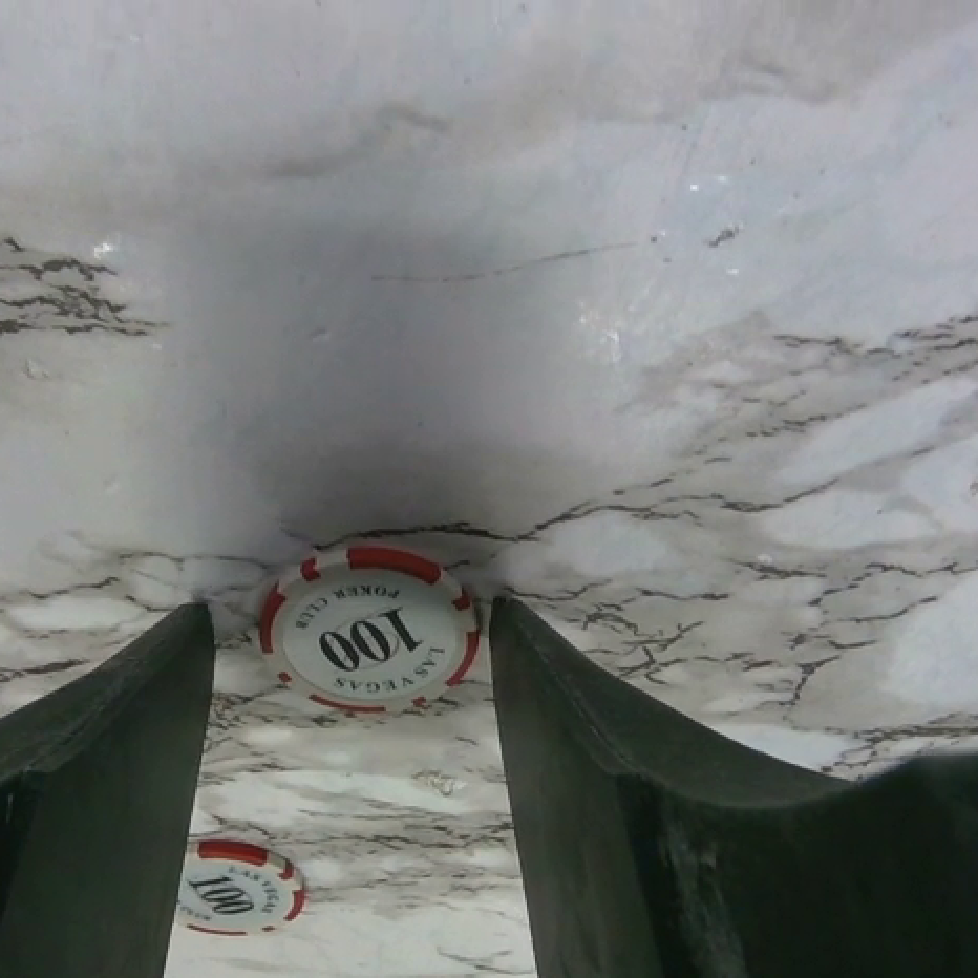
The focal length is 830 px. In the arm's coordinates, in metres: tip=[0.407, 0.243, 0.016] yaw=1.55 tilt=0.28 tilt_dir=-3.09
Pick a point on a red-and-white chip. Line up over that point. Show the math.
Red-and-white chip: at (368, 628)
Spot straight below the gripper: (351, 616)
Offset right in the image ≈ 0.003 m
Offset up in the image ≈ -0.003 m
Image right, in the arm's axes = (cos(yaw), sin(yaw)) = (cos(1.55), sin(1.55)) = (0.021, 1.000)
Image up, in the arm's axes = (-sin(yaw), cos(yaw)) = (-1.000, 0.021)
Move = offset right × image right + offset up × image up = 0.003 × (0.021, 1.000) + (-0.003) × (-1.000, 0.021) = (0.003, 0.003) m
Target = tip + move = (0.407, 0.243) + (0.003, 0.003) = (0.410, 0.246) m
Length of the move = √(0.003² + 0.003²) = 0.004 m
Lined up to begin with (within 0.02 m)? 0.004 < 0.02, so yes
